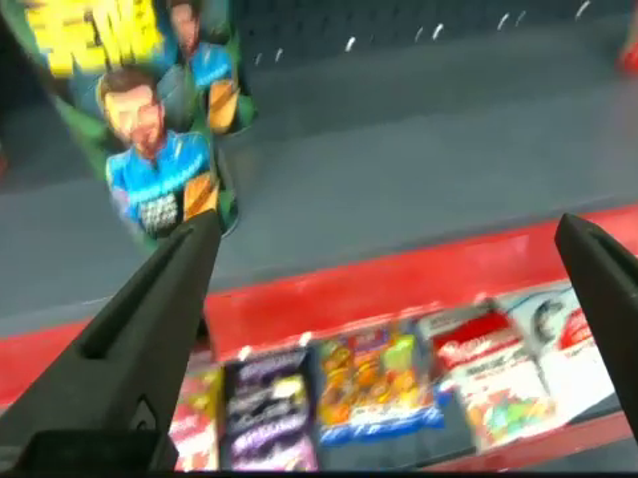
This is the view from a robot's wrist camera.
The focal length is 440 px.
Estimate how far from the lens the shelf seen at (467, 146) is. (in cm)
32.4 centimeters

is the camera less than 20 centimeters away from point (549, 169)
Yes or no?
no

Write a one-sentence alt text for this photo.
Two dark gripper fingers reach toward a gray shelf with a red edge, with green cans on it and colorful snack bags below.

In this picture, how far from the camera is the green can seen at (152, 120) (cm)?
21.9 centimeters

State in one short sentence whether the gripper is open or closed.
The gripper is open.

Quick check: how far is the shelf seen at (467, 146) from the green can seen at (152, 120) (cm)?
21.9 centimeters

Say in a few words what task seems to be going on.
Picking or stocking store shelf items

